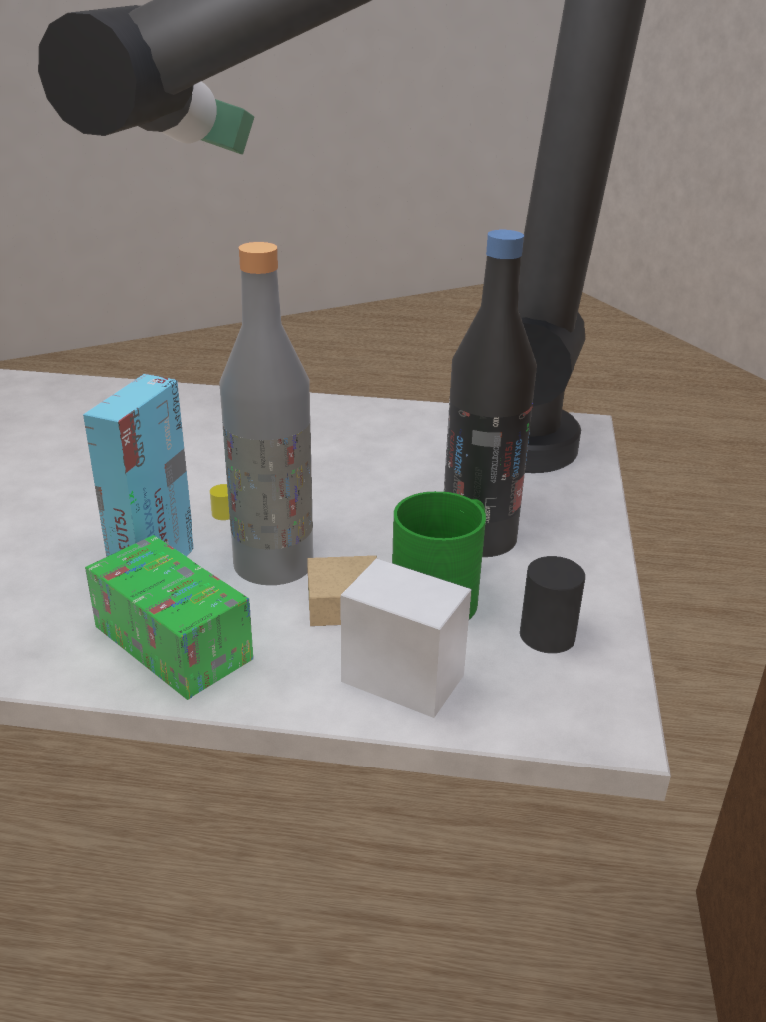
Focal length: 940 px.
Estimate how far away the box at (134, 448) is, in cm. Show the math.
Real size ≈ 13.3 cm
Opposite edges: (128, 384), (144, 538)
Size in pixels = √((144 − 128)² + (538 − 384)²) = 155 px
Depth = focal length × real size ÷ size in pixels = 940 × 13.3 ÷ 155 = 80.7 cm
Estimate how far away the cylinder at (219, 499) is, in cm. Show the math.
Real size ≈ 3.4 cm
Opposite edges: (218, 485), (221, 519)
Size in pixels = √((221 − 218)² + (519 − 485)²) = 34 px
Depth = focal length × real size ÷ size in pixels = 940 × 3.4 ÷ 34 = 94.0 cm
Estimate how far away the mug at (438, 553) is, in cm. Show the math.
Real size ≈ 7.6 cm
Opposite edges: (392, 549), (481, 557)
Size in pixels = √((481 − 392)² + (557 − 549)²) = 89 px
Depth = focal length × real size ÷ size in pixels = 940 × 7.6 ÷ 89 = 80.3 cm
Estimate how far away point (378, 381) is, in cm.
344.7
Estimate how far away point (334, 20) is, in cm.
351.9
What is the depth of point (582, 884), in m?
1.647
